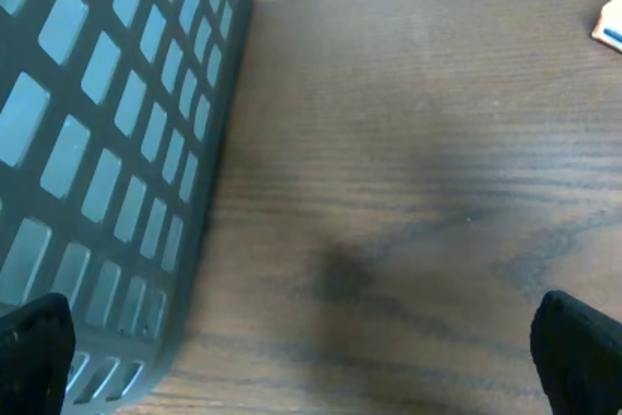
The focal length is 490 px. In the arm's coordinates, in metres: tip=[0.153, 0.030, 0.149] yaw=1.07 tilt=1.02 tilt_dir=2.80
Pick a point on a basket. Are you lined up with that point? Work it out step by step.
Basket: pixel (33, 3)
Going straight down, the gripper lands at: (381, 388)
Gap right in the image ≈ -0.073 m
Gap up in the image ≈ 0.084 m
Image right, in the arm's axes = (cos(yaw), sin(yaw)) = (cos(1.07), sin(1.07)) = (0.480, 0.877)
Image up, in the arm's axes = (-sin(yaw), cos(yaw)) = (-0.877, 0.480)
Move = gap right * image right + gap up * image up = -0.073 * (0.480, 0.877) + 0.084 * (-0.877, 0.480) = (-0.109, -0.024) m
Target = tip + move = (0.153, 0.030) + (-0.109, -0.024) = (0.044, 0.006) m
Distance to move = sqrt((-0.109)^2 + (-0.024)^2) = 0.112 m
Lined up (within 0.02 m)? 0.112 >= 0.02, so no
